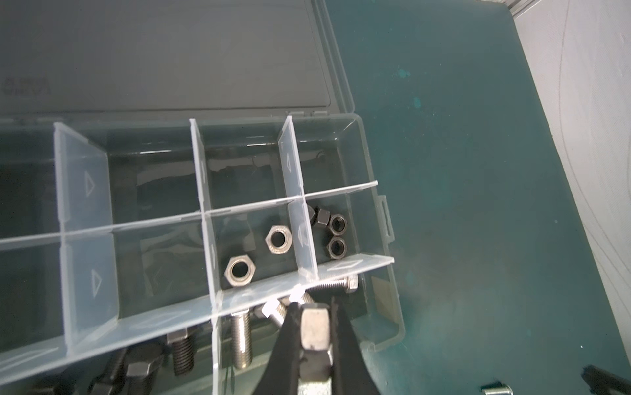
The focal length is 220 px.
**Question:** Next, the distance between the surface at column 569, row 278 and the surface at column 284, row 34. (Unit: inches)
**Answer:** roughly 21.1 inches

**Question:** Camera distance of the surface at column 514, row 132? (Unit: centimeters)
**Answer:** roughly 36.3 centimeters

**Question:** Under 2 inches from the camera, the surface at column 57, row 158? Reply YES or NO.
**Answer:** NO

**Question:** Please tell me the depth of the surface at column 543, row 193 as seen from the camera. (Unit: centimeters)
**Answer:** roughly 36.0 centimeters

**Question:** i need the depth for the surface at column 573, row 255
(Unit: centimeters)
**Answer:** roughly 35.8 centimeters

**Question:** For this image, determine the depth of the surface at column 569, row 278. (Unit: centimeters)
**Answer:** roughly 34.6 centimeters

